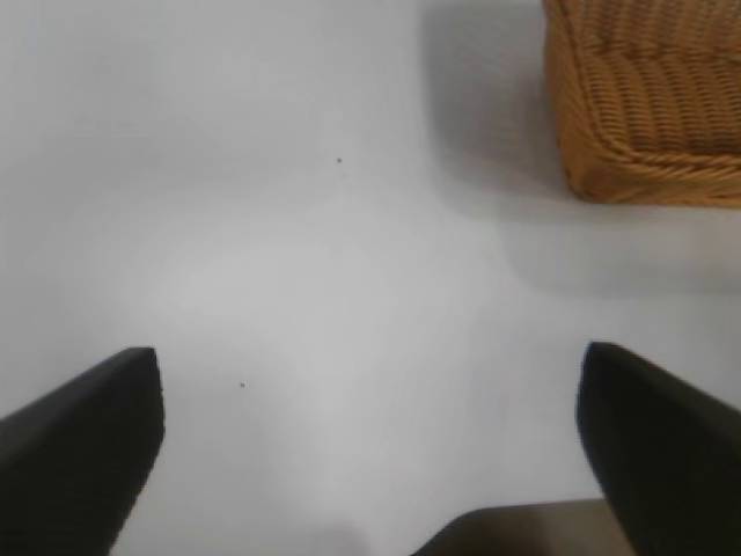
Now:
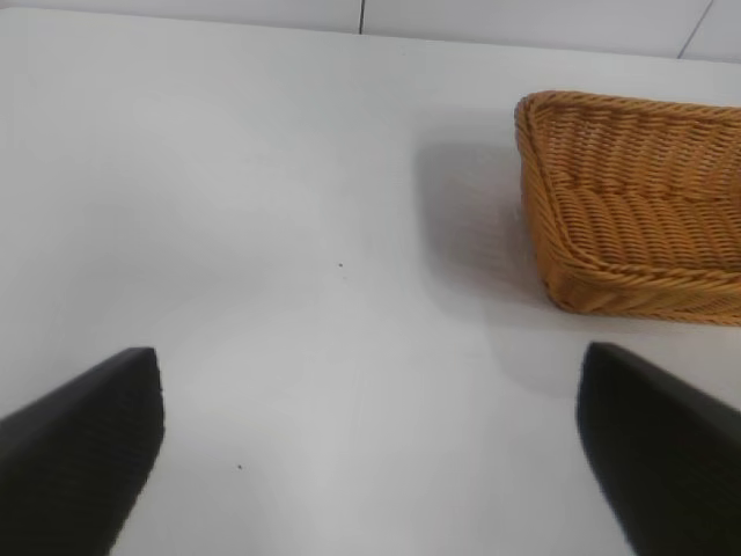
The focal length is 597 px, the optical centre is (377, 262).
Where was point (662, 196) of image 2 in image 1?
[703, 59]
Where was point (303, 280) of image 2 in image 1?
[298, 176]
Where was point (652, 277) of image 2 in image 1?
[691, 168]
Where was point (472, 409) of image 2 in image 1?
[484, 313]
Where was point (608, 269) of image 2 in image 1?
[642, 161]
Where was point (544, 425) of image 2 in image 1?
[560, 327]
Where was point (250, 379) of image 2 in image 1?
[247, 289]
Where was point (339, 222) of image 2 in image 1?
[335, 105]
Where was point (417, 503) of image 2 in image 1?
[427, 413]
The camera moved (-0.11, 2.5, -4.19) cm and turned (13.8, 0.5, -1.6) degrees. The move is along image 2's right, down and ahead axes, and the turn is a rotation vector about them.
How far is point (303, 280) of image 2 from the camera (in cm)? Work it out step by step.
Same point in image 1: (298, 176)
Lens distortion: small
With the camera's turn undone = (298, 176) rotated by (-13.8, -0.5, 1.6) degrees = (294, 318)
Disparity in y = 318 − 280 = 38 px
Pixels from centre = 318 − 262 = 56 px
Depth = (focal length × move down − pixels from centre × move ahead) ÷ disparity = (597 × 2.5 − 56 × (-4.19)) ÷ 38 = (1492.5 − (-234.64)) ÷ 38 = 1727.14 ÷ 38 = 45.5 cm
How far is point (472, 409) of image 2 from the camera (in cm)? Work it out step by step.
Same point in image 1: (484, 313)
Lens distortion: small
With the camera's turn undone = (484, 313) rotated by (-13.8, -0.5, 1.6) degrees = (480, 467)
Disparity in y = 467 − 409 = 58 px
Pixels from centre = 467 − 262 = 205 px
Depth = (focal length × move down − pixels from centre × move ahead) ÷ disparity = (597 × 2.5 − 205 × (-4.19)) ÷ 58 = (1492.5 − (-858.95)) ÷ 58 = 2351.45 ÷ 58 = 40.5 cm
